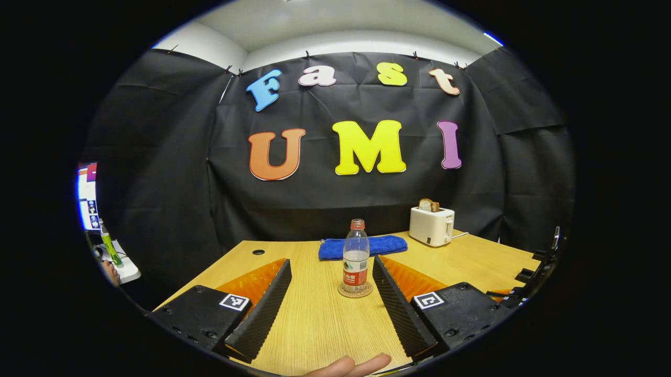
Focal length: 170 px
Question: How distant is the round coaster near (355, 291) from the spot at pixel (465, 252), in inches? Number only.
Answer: 16.9

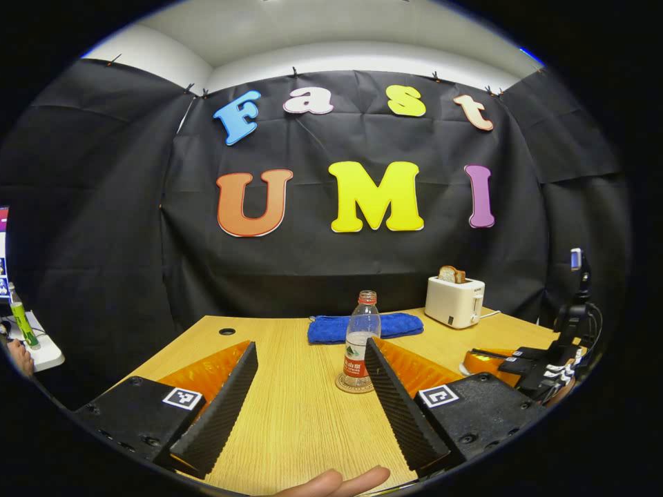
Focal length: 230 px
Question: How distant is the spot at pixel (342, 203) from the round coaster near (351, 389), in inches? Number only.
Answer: 24.3

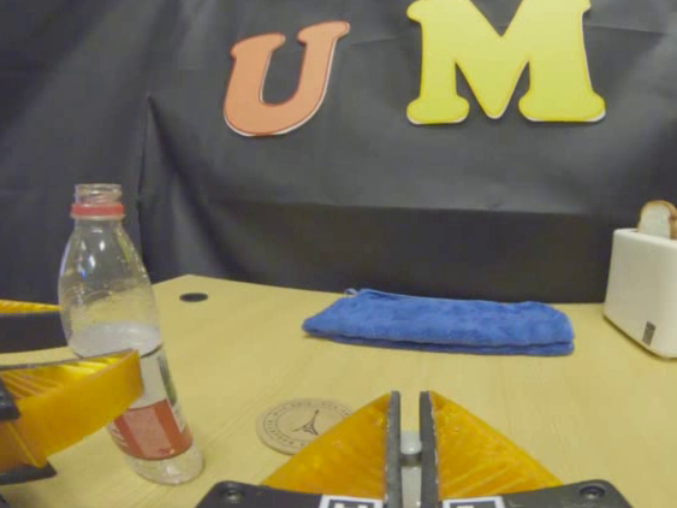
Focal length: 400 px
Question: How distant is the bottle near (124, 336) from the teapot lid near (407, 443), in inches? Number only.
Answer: 6.5

